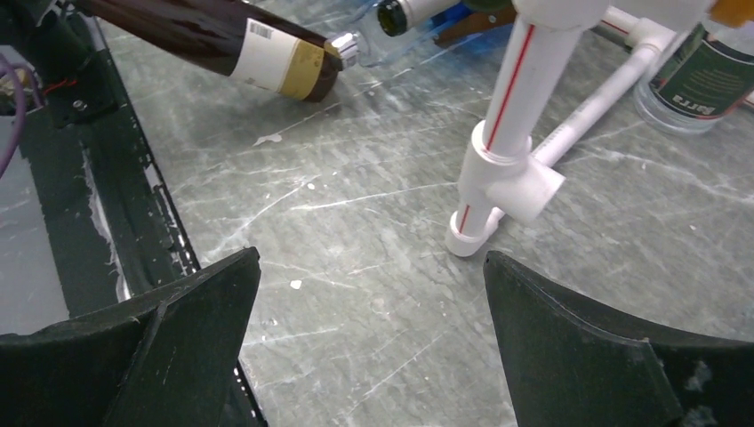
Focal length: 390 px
end effector tip to the bottle located at (223, 35) distance: 30.7 centimeters.
